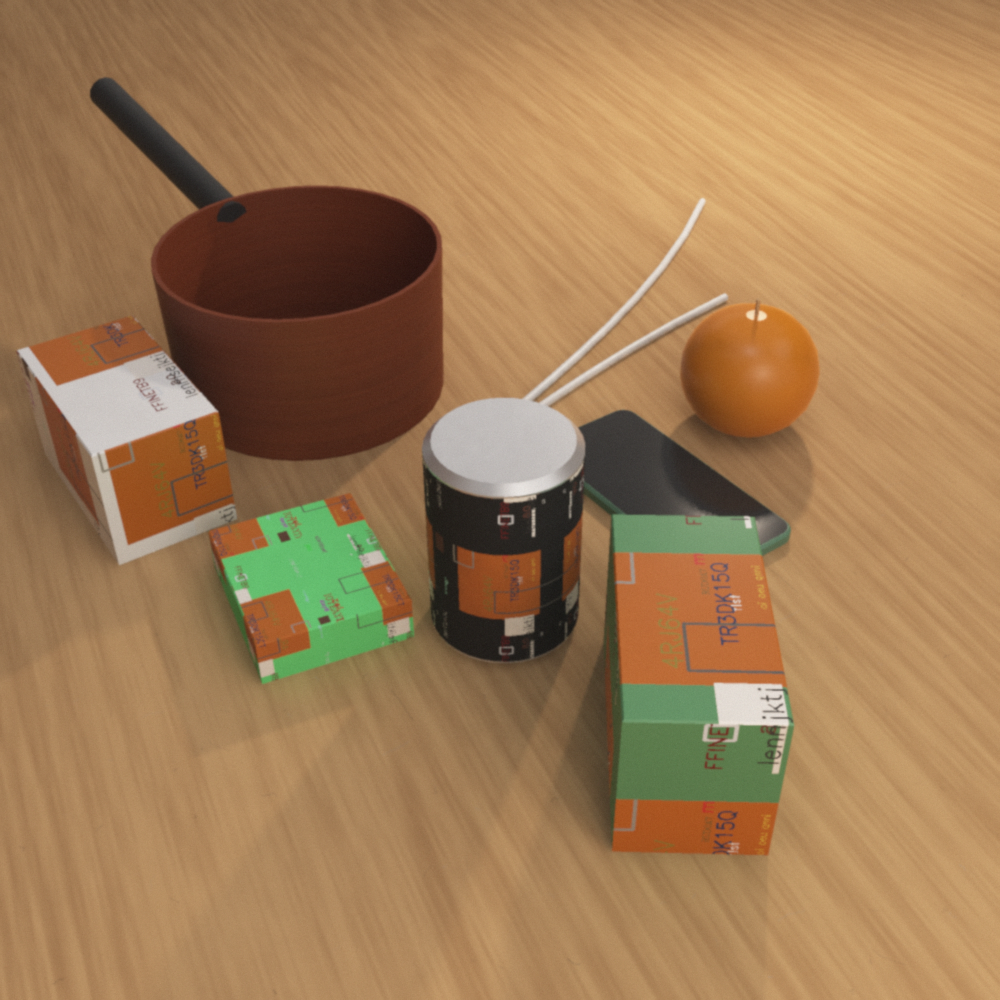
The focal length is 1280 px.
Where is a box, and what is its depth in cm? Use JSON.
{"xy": [310, 587], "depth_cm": 62.6}
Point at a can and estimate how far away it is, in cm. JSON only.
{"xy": [504, 528], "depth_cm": 56.4}
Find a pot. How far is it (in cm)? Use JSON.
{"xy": [295, 274], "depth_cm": 85.4}
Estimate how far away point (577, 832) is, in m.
0.54
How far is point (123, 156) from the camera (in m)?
1.09
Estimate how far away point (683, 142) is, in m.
1.10
